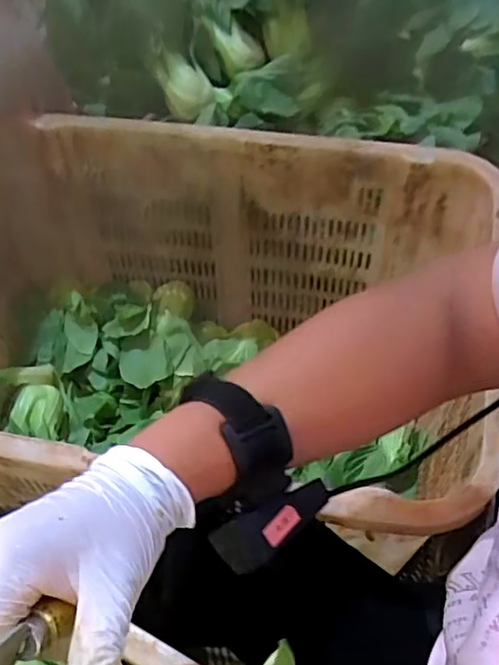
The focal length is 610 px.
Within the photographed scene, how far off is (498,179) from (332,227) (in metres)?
0.22

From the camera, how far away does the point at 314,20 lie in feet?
3.17

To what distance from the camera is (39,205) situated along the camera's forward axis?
0.91 m

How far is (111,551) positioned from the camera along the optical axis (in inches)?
9.86

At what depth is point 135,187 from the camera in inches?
35.15

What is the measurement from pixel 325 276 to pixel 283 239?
88 mm

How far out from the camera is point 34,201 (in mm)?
902

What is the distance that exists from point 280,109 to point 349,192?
0.15 m

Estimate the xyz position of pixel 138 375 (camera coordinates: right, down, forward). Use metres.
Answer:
(-0.161, 0.074, 0.868)

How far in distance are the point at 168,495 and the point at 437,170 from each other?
1.996ft

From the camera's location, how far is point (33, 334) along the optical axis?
941mm

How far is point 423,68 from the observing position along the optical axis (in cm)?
99.7

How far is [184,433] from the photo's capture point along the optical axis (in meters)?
0.30

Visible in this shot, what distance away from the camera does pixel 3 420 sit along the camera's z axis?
2.733 feet

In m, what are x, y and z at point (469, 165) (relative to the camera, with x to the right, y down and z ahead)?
(0.248, -0.172, 0.758)

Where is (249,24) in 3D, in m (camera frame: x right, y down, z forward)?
(-0.005, -0.404, 0.960)

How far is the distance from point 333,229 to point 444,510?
19.19 inches

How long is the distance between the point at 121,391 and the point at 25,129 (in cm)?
35.4
